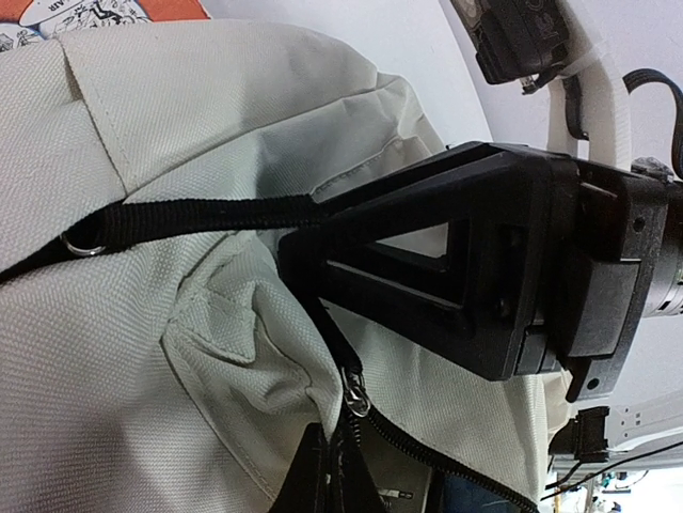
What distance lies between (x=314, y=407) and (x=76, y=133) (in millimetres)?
90

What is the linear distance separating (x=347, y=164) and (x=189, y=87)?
74mm

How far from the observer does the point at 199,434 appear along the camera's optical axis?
0.087 m

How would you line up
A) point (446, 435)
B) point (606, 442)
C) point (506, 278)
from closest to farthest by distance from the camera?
point (506, 278) < point (446, 435) < point (606, 442)

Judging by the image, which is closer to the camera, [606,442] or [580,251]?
[580,251]

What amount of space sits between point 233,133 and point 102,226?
0.050m

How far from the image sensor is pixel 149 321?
81mm

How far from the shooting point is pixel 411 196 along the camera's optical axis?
9.6 cm

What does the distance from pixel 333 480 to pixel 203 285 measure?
0.059 meters

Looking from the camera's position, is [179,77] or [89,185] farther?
[179,77]

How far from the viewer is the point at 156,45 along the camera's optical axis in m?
0.085

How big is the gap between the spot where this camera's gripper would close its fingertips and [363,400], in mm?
13

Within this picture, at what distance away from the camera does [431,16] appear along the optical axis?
0.452m

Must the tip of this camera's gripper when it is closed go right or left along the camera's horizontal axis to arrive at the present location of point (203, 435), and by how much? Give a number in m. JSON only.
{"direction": "left", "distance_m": 0.036}

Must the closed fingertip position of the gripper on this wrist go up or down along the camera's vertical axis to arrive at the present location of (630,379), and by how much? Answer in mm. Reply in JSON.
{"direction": "down", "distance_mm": 200}

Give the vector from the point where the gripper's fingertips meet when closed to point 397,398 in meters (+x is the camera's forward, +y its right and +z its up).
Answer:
(0.014, 0.020, 0.005)

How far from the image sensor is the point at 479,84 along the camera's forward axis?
0.550 metres

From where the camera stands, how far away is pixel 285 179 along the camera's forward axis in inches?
4.69

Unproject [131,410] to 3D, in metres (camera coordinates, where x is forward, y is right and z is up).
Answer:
(0.074, -0.050, -0.040)

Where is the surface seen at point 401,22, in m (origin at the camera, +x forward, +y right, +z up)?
(0.349, 0.078, 0.254)

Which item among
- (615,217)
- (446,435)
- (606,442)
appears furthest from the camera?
(606,442)

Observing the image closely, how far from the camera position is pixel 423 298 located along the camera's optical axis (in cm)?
10.2

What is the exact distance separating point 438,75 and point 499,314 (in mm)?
397

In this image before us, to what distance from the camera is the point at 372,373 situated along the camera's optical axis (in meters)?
0.108

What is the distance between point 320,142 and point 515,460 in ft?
0.452

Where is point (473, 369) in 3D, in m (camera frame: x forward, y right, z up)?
(0.094, 0.040, -0.034)

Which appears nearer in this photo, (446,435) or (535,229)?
(535,229)
